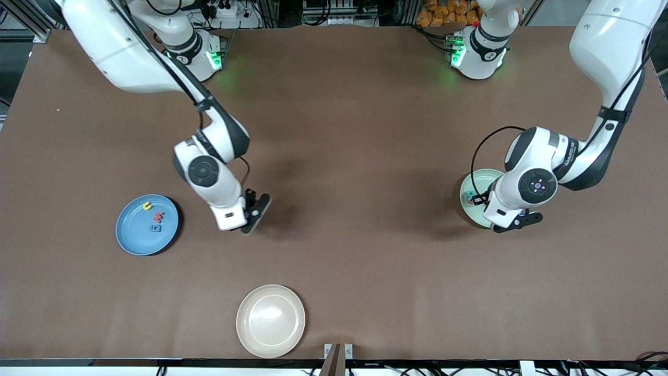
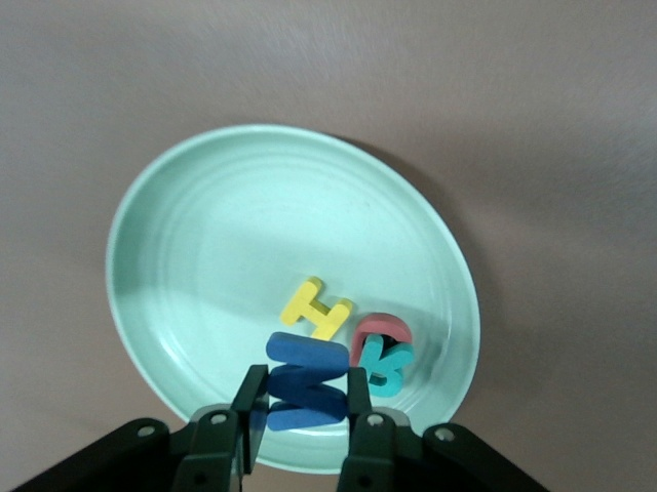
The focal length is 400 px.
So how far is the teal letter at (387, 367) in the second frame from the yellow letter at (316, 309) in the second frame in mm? 48 millimetres
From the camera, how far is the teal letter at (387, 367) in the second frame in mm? 206 millimetres
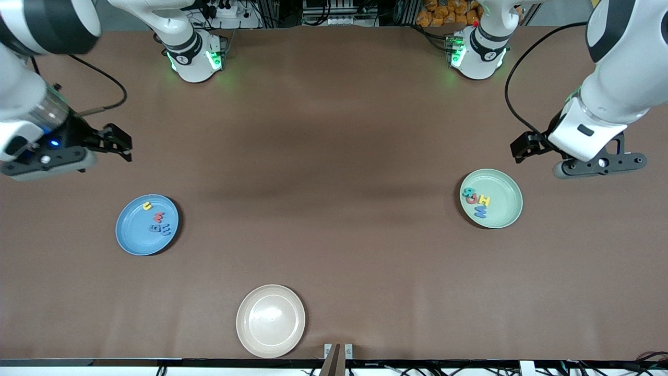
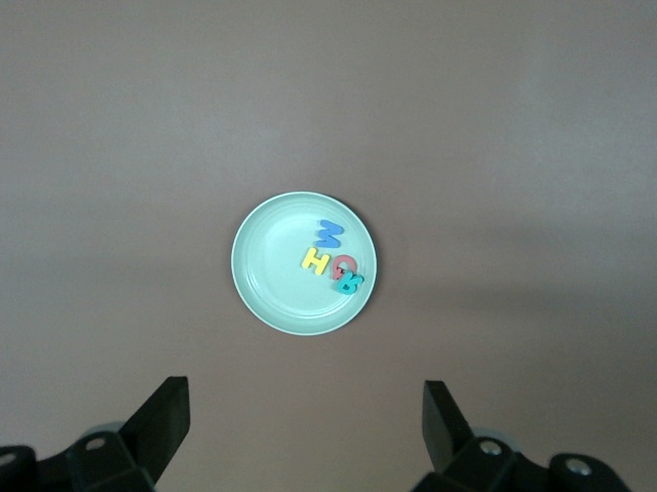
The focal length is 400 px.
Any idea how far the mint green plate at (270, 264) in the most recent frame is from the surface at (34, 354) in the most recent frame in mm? 422 millimetres
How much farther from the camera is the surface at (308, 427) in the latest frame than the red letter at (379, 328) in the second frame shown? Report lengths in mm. 401 millimetres
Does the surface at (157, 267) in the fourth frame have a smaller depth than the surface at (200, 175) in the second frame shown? Nope
